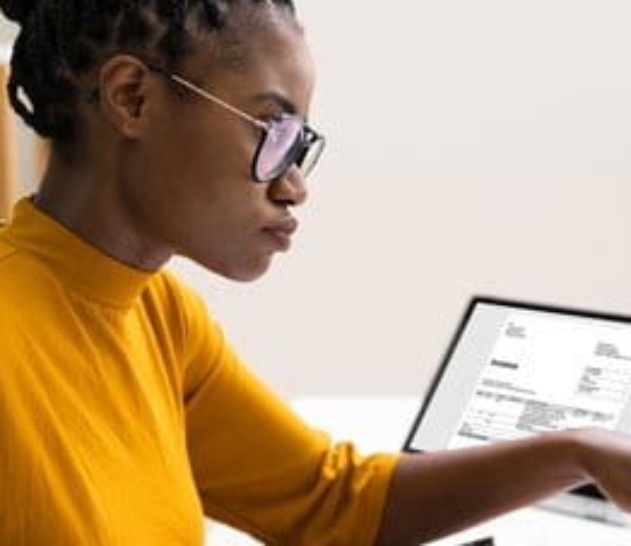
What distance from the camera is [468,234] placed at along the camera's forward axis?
3.61m

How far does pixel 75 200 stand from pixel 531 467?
1.60ft

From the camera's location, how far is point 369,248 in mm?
3622

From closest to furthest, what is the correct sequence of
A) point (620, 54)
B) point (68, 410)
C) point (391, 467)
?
point (68, 410) < point (391, 467) < point (620, 54)

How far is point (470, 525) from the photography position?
1.71m

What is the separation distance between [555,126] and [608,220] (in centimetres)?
21

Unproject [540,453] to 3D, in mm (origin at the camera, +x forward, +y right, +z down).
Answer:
(1668, 201, 161)

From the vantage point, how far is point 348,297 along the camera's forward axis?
364 centimetres

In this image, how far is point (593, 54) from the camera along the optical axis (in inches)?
140

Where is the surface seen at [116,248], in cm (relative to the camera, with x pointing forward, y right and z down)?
(146, -15, -2)

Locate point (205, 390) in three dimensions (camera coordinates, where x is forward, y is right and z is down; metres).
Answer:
(1.71, -0.10, 0.11)

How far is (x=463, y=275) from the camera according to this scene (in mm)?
3635

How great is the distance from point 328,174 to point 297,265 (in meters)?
0.19

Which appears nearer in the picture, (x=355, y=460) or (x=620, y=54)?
(x=355, y=460)

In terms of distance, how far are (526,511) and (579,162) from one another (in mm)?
1781

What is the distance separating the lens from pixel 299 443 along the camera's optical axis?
1.73 m

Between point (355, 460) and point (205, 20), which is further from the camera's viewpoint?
point (355, 460)

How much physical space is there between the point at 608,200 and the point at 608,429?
1.91 meters

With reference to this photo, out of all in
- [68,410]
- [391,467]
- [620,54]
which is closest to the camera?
[68,410]

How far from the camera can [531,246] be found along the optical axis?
3.61 m

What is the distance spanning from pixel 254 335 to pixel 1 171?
0.63 metres

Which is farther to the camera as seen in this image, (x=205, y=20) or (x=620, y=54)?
(x=620, y=54)

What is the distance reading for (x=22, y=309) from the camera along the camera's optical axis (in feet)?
4.55
